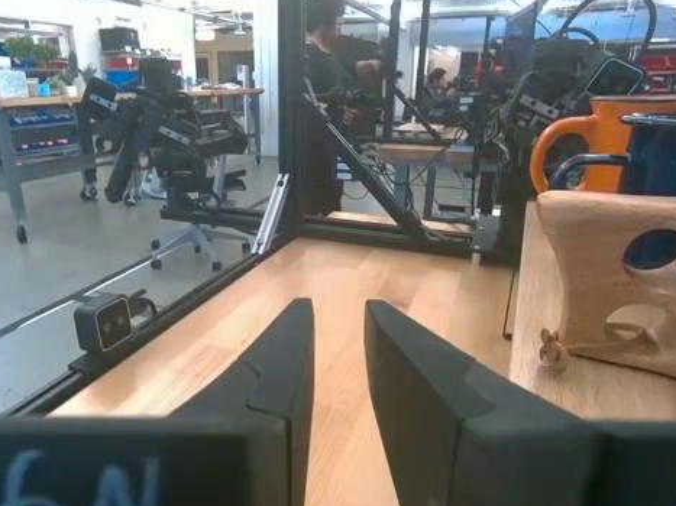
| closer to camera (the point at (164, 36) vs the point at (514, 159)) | the point at (514, 159) |
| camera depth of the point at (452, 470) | 6 centimeters |
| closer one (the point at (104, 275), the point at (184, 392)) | the point at (184, 392) |
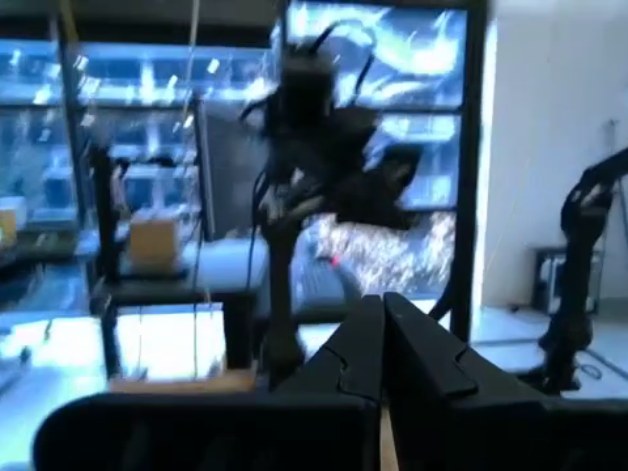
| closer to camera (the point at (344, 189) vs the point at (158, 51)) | the point at (344, 189) |
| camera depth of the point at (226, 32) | 311 centimeters |
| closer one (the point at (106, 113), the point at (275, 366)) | the point at (275, 366) |
